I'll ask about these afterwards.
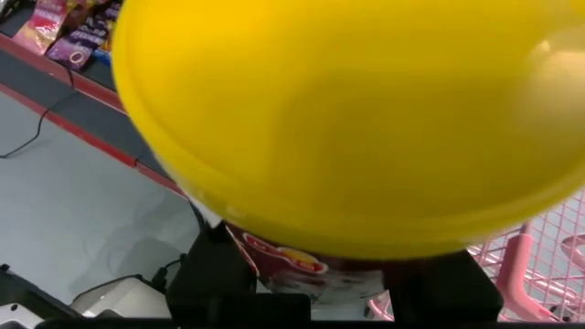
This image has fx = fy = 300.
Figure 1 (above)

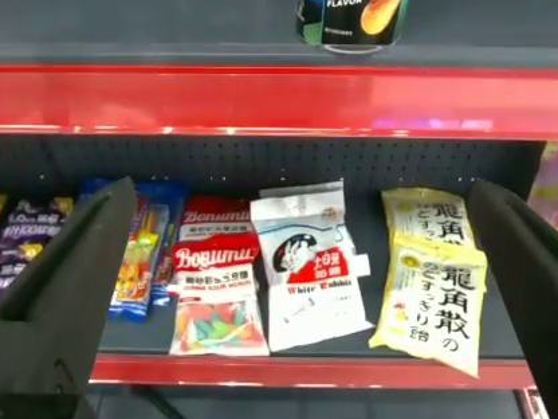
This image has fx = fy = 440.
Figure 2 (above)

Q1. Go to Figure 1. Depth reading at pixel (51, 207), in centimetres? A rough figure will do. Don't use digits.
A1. one hundred ten centimetres

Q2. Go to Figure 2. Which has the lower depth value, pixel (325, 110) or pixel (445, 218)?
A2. pixel (325, 110)

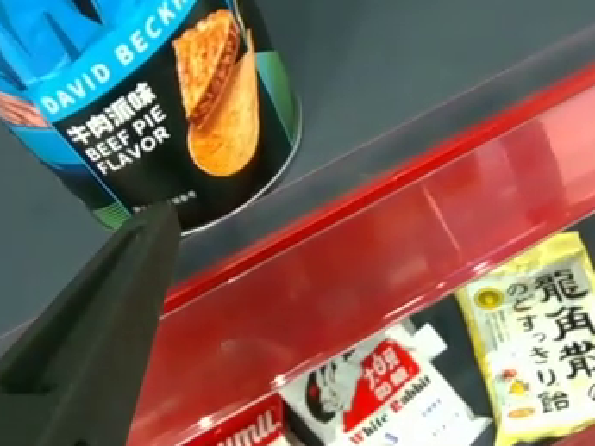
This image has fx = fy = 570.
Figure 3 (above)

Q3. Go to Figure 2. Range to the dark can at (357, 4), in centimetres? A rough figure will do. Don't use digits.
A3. twenty-four centimetres

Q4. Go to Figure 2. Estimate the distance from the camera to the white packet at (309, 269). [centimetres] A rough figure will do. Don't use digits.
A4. sixty-one centimetres

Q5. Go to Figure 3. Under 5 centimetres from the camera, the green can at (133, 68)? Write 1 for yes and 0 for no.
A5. 0

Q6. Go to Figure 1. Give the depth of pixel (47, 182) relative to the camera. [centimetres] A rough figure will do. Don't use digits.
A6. one hundred thirteen centimetres

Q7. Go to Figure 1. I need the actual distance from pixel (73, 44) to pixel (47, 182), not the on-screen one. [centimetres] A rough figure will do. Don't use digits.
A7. sixty-five centimetres

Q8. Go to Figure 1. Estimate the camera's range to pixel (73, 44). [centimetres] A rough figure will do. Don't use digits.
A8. seventy-four centimetres

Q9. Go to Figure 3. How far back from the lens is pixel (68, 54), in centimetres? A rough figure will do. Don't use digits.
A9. eleven centimetres

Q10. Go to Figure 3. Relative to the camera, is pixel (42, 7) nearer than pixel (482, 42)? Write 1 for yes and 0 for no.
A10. 1

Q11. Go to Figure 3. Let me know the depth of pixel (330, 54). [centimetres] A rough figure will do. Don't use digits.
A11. eighteen centimetres

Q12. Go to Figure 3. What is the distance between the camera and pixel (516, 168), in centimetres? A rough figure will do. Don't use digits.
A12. fifteen centimetres

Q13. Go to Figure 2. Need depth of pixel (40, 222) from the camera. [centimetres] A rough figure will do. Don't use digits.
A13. sixty-nine centimetres

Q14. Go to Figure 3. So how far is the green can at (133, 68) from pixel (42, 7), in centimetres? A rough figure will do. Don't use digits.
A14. two centimetres

